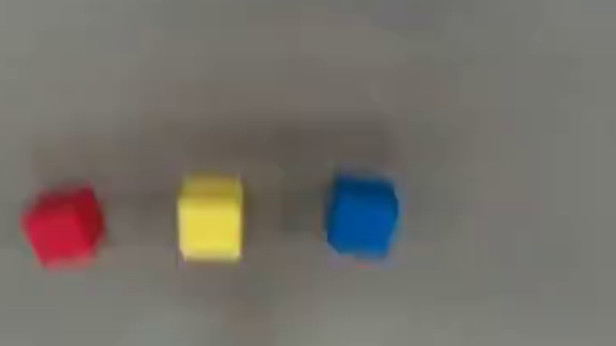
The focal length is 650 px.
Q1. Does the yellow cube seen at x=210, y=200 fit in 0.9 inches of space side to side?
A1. Nope.

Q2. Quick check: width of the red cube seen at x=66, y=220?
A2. Roughly 2.6 inches.

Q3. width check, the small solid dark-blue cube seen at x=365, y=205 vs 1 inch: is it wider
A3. Yep.

